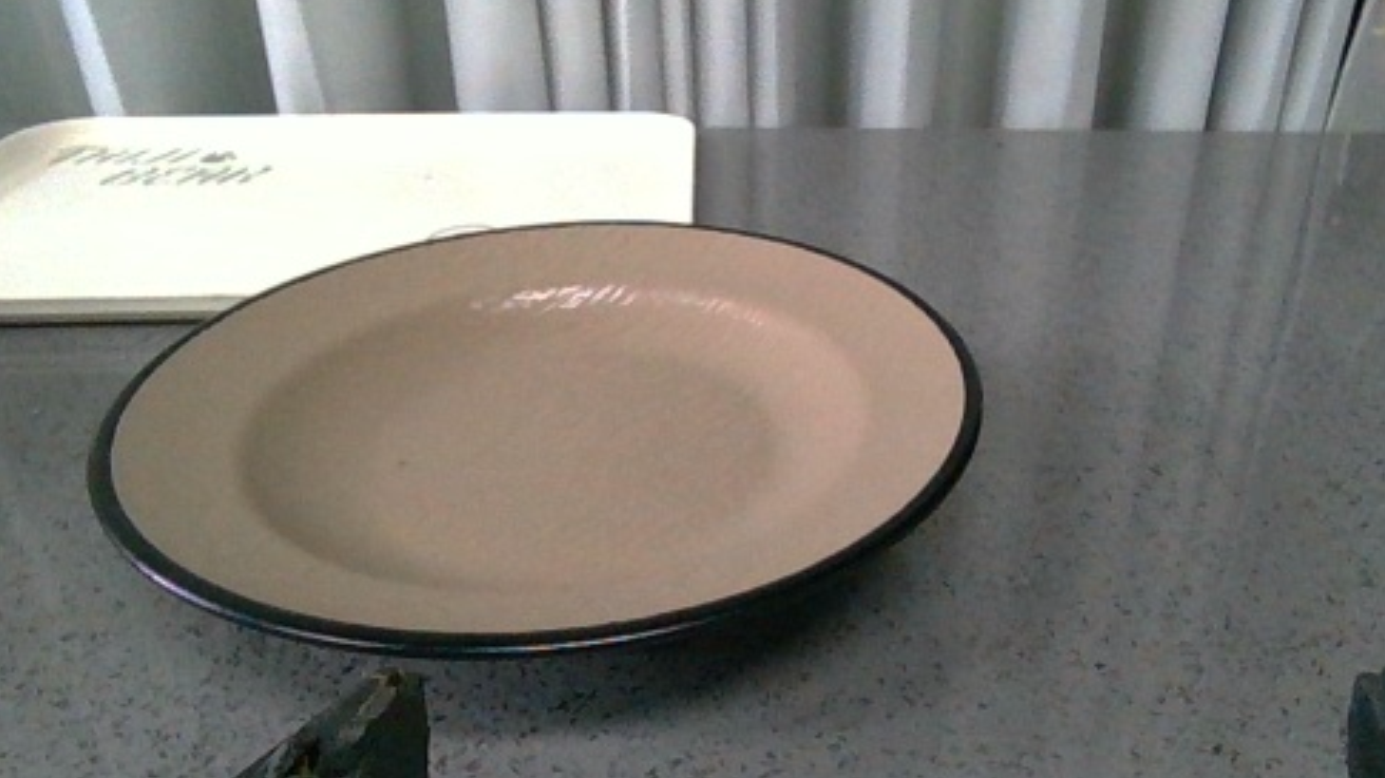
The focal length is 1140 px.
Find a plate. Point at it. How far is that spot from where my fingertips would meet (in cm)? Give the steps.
Where the fingertips would meet: pixel (859, 704), depth ≈ 10.0 cm
Plate: pixel (588, 434), depth ≈ 33.9 cm
Ahead = object depth − fingertip depth = 33.9 − 10.0 = 23.9 cm
Right of the fingertips ≈ -6.2 cm
Down from the fingertips ≈ -2.7 cm
Distance = √(ahead² + right² + down²) = √(23.9² + (-6.2)² + (-2.7)²) = 24.8 cm
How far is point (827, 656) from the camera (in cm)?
27.9
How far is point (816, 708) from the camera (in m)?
0.263
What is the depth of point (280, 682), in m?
0.269
